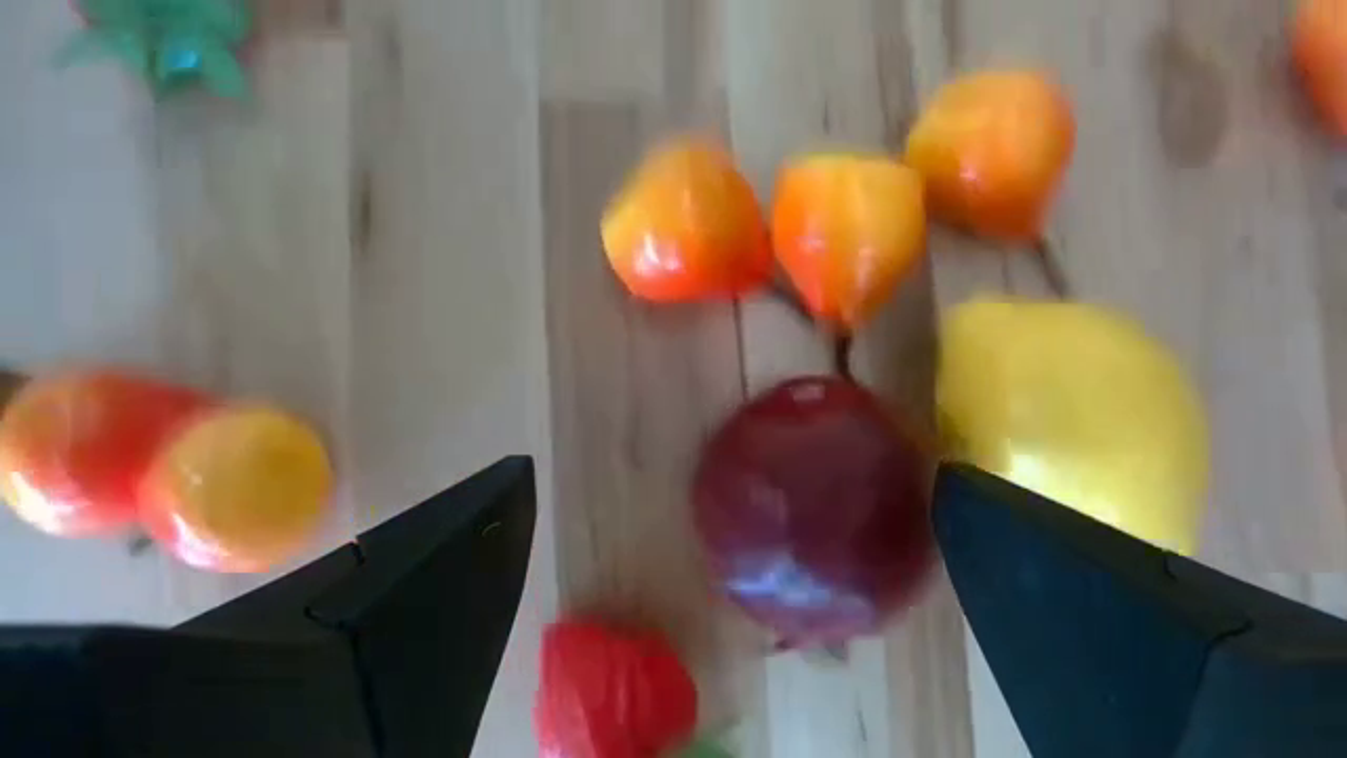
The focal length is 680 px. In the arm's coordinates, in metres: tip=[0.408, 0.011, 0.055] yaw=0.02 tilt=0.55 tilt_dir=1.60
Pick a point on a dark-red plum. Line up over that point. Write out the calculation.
Dark-red plum: at (817, 506)
Going straight down, the gripper lands at: (738, 504)
Error right in the picture: about 0.013 m
Error up in the picture: about 0.000 m
Picture right, in the arm's axes = (cos(yaw), sin(yaw)) = (cos(0.02), sin(0.02)) = (1.000, 0.020)
Picture up, in the arm's axes = (-sin(yaw), cos(yaw)) = (-0.020, 1.000)
Move = error right * picture right + error up * picture up = 0.013 * (1.000, 0.020) + 0.000 * (-0.020, 1.000) = (0.013, 0.000) m
New position = tip + move = (0.408, 0.011) + (0.013, 0.000) = (0.421, 0.011) m
Length of the move = sqrt(0.013^2 + 0.000^2) = 0.013 m
Already lined up (within 0.02 m)? 0.013 < 0.02, so yes
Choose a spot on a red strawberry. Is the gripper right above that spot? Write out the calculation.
Red strawberry: at (615, 685)
Going straight down, the gripper lands at: (738, 504)
Error right in the picture: about -0.022 m
Error up in the picture: about -0.033 m
Picture right, in the arm's axes = (cos(yaw), sin(yaw)) = (cos(0.02), sin(0.02)) = (1.000, 0.020)
Picture up, in the arm's axes = (-sin(yaw), cos(yaw)) = (-0.020, 1.000)
Move = error right * picture right + error up * picture up = -0.022 * (1.000, 0.020) + (-0.033) * (-0.020, 1.000) = (-0.021, -0.033) m
New position = tip + move = (0.408, 0.011) + (-0.021, -0.033) = (0.387, -0.022) m
Length of the move = sqrt((-0.021)^2 + (-0.033)^2) = 0.039 m
Lined up (within 0.02 m)? 0.039 >= 0.02, so no
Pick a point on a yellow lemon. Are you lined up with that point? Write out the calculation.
Yellow lemon: at (1074, 422)
Going straight down, the gripper lands at: (738, 504)
Error right in the picture: about 0.057 m
Error up in the picture: about 0.014 m
Picture right, in the arm's axes = (cos(yaw), sin(yaw)) = (cos(0.02), sin(0.02)) = (1.000, 0.020)
Picture up, in the arm's axes = (-sin(yaw), cos(yaw)) = (-0.020, 1.000)
Move = error right * picture right + error up * picture up = 0.057 * (1.000, 0.020) + 0.014 * (-0.020, 1.000) = (0.057, 0.015) m
New position = tip + move = (0.408, 0.011) + (0.057, 0.015) = (0.465, 0.026) m
Length of the move = sqrt(0.057^2 + 0.015^2) = 0.059 m
Lined up (within 0.02 m)? 0.059 >= 0.02, so no
